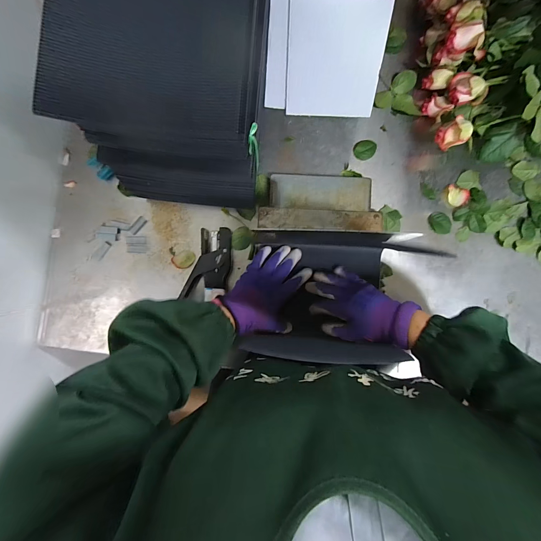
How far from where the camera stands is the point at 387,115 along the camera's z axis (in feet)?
1.685

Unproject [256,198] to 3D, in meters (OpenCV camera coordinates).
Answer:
(-0.024, -0.132, 0.516)

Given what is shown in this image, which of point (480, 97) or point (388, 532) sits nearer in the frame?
point (388, 532)

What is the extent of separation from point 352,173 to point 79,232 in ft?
1.660

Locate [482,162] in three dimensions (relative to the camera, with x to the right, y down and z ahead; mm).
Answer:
(398, -204, 515)

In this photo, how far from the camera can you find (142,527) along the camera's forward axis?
0.157 m

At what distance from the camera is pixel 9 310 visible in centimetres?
45.9

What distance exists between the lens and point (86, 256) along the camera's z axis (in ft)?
1.715

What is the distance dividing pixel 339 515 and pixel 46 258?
57.9 centimetres

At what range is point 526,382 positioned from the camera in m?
0.286

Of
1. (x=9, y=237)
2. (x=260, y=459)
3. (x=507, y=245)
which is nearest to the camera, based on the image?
(x=260, y=459)

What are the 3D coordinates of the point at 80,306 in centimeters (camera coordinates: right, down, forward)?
(-33.0, 6.1, 52.0)

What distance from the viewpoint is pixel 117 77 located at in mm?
326

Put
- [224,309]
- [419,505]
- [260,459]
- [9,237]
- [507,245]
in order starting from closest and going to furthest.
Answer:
1. [419,505]
2. [260,459]
3. [224,309]
4. [9,237]
5. [507,245]

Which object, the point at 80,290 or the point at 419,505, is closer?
the point at 419,505

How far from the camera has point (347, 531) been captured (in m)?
0.161

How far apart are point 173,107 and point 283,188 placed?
209mm

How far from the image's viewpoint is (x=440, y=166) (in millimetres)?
514

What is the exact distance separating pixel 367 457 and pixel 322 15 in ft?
1.848

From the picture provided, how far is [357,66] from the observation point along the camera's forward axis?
45.8cm

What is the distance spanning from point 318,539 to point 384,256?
1.491 ft

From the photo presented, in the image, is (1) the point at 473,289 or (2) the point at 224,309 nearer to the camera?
(2) the point at 224,309

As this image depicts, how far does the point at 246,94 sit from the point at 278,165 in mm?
144
